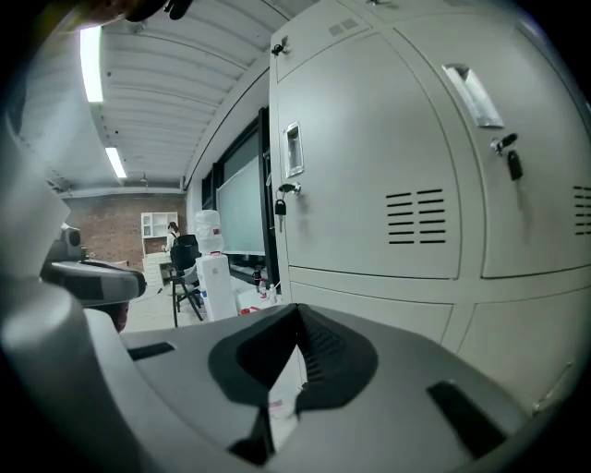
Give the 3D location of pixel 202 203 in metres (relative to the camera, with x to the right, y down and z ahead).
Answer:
(-2.382, -0.825, 3.078)

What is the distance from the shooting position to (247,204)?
179.3 centimetres

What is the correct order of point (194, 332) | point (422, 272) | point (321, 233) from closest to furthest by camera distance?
point (194, 332)
point (422, 272)
point (321, 233)

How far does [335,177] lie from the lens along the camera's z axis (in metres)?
0.189

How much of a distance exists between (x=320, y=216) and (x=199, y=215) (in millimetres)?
1487

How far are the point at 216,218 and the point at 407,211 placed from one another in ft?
5.175

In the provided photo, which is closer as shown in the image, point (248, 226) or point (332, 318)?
point (332, 318)

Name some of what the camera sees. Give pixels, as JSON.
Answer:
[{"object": "water dispenser", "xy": [210, 268]}]

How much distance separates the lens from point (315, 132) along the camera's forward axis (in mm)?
200

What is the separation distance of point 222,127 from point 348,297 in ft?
8.420

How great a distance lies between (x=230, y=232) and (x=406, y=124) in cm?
246.5

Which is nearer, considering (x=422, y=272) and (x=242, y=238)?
(x=422, y=272)

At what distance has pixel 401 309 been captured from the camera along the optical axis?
0.143 metres

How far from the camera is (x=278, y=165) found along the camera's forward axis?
0.861 feet

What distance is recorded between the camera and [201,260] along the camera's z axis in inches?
47.38

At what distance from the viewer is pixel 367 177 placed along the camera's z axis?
0.159 metres

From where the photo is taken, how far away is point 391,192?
0.470 feet

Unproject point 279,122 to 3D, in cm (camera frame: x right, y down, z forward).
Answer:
(-3.8, -24.7, 25.1)
